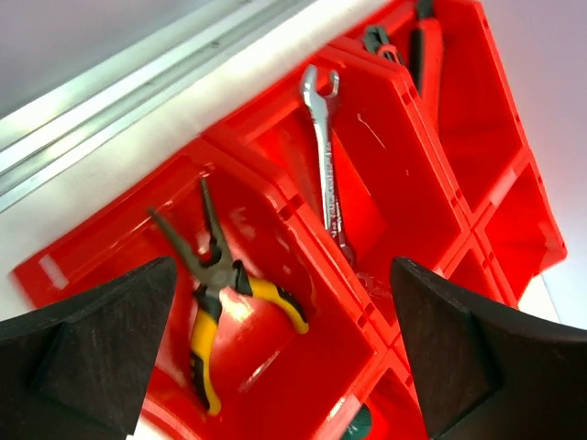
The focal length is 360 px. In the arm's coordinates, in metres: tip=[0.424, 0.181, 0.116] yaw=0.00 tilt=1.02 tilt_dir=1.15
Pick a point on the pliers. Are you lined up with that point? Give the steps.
Pliers: at (221, 272)
Where the gripper would land if it went straight down: (219, 254)
Offset right in the image ≈ 0.001 m
Offset up in the image ≈ -0.011 m
Image right, in the arm's axes = (cos(yaw), sin(yaw)) = (cos(0.00), sin(0.00)) = (1.000, 0.000)
Image up, in the arm's axes = (-sin(yaw), cos(yaw)) = (0.000, 1.000)
Move = offset right · image right + offset up · image up = 0.001 · (1.000, 0.000) + (-0.011) · (0.000, 1.000) = (0.001, -0.011) m
Target = tip + move = (0.424, 0.181) + (0.001, -0.011) = (0.425, 0.170) m
Length of the move = √(0.001² + (-0.011)²) = 0.011 m
Lined up (within 0.02 m)? 0.011 < 0.02, so yes
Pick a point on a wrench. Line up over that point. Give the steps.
Wrench: at (323, 105)
Where the gripper would land if it went straight down: (219, 254)
Offset right in the image ≈ 0.069 m
Offset up in the image ≈ 0.097 m
Image right, in the arm's axes = (cos(yaw), sin(yaw)) = (cos(0.00), sin(0.00)) = (1.000, 0.000)
Image up, in the arm's axes = (-sin(yaw), cos(yaw)) = (0.000, 1.000)
Move = offset right · image right + offset up · image up = 0.069 · (1.000, 0.000) + 0.097 · (0.000, 1.000) = (0.069, 0.097) m
Target = tip + move = (0.424, 0.181) + (0.069, 0.097) = (0.493, 0.278) m
Length of the move = √(0.069² + 0.097²) = 0.119 m
Lined up to begin with (within 0.02 m)? 0.119 ≥ 0.02, so no
